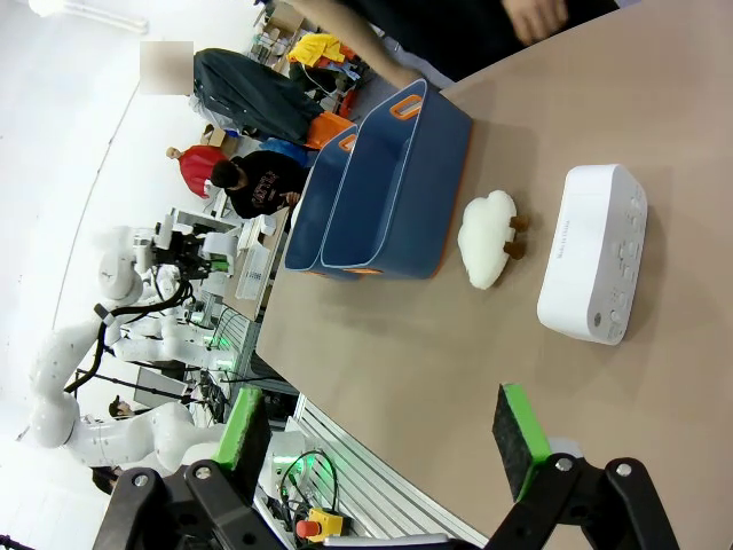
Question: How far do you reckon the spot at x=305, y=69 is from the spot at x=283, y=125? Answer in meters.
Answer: 1.82

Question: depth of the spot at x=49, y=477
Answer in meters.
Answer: 2.76

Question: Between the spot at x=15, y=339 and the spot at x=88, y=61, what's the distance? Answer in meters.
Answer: 3.26

